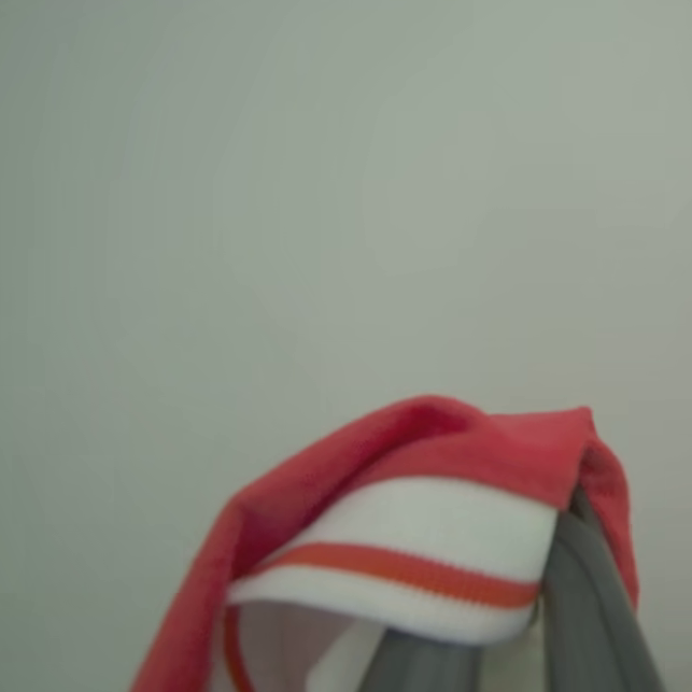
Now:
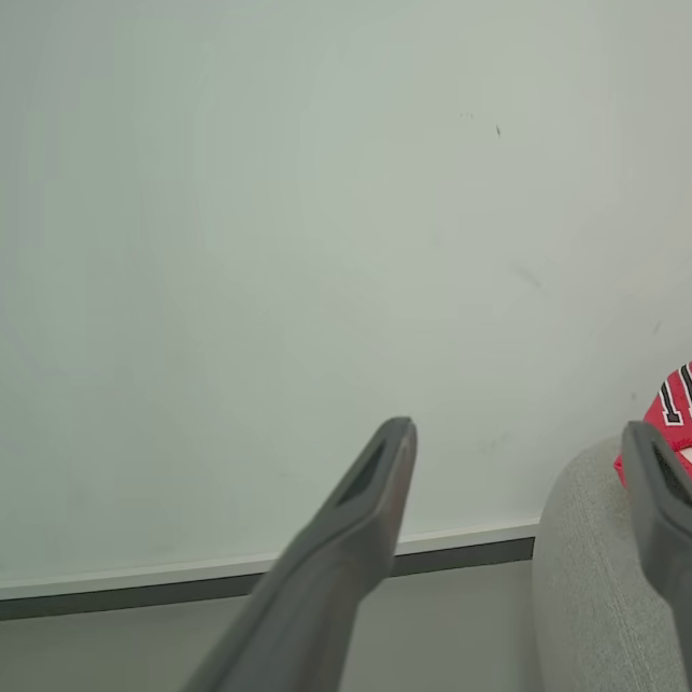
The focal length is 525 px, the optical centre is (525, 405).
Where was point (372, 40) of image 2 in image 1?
[230, 257]
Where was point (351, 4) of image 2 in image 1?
[216, 218]
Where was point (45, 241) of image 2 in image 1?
out of view
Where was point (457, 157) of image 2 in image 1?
[293, 389]
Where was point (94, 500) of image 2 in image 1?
out of view
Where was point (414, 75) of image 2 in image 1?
[267, 301]
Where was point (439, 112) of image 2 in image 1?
[284, 342]
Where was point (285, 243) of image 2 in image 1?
[56, 427]
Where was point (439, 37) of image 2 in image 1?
[305, 274]
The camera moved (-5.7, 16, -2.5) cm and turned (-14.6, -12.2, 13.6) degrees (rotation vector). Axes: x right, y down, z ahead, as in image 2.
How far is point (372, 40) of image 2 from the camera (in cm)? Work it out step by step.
Match in image 1: (230, 257)
Lens distortion: too large to triangulate
Estimated depth ~ 51.4 cm
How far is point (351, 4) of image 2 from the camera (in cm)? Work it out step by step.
Match in image 1: (216, 218)
Lens distortion: too large to triangulate
Estimated depth ~ 49.9 cm
